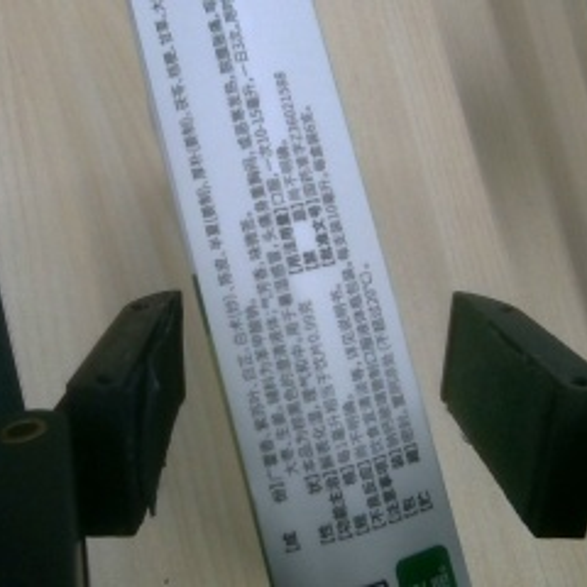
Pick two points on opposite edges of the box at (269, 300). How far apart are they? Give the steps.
Actual span ≈ 2.7 cm
Opposite edges: (206, 317), (386, 270)
Span in the image = sqrt((386 - 206)^2 + (317 - 270)^2) = 186 px
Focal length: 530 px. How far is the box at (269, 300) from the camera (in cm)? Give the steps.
Distance from the camera = focal length * actual span / span in the image = 530 * 2.7 / 186 = 7.7 cm
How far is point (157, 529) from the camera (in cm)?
15.9
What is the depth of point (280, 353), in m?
0.075
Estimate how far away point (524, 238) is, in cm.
17.6
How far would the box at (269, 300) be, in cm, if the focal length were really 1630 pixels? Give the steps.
Distance from the camera = focal length * actual span / span in the image = 1630 * 2.7 / 186 = 23.7 cm
